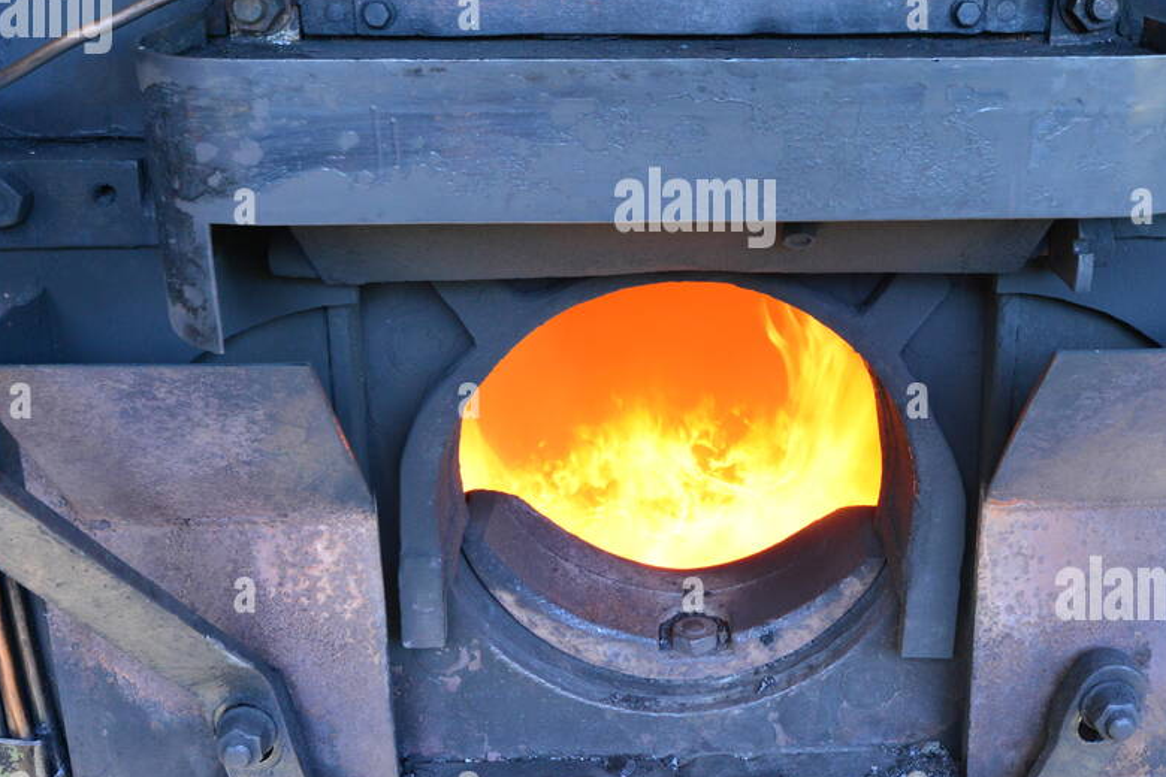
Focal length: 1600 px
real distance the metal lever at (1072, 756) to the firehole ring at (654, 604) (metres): 0.43
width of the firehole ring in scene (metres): 0.43
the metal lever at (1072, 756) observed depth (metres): 1.34
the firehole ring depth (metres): 1.57
